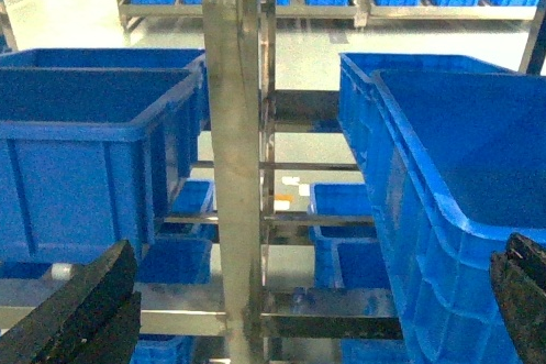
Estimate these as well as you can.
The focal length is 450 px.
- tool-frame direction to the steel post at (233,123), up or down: down
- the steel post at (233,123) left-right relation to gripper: left
